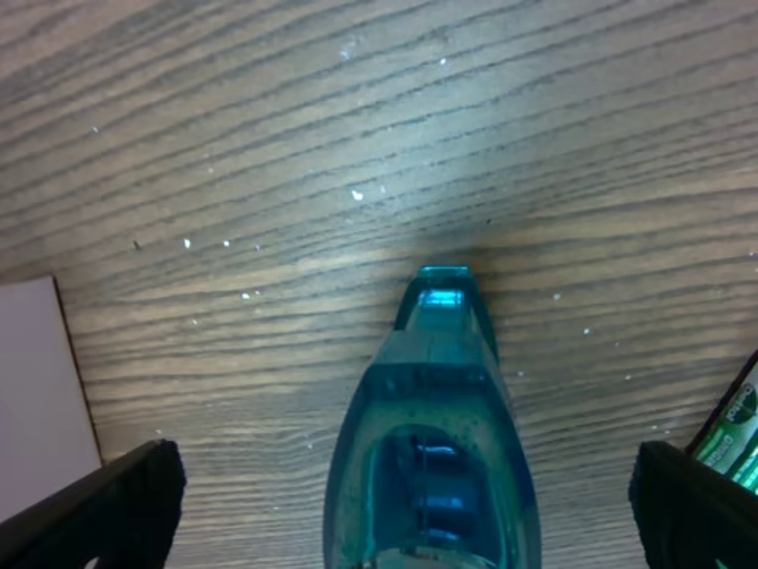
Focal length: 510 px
what sideways move puts the gripper in line with the bottle? Use mm. Just the number. Positive means right.
5
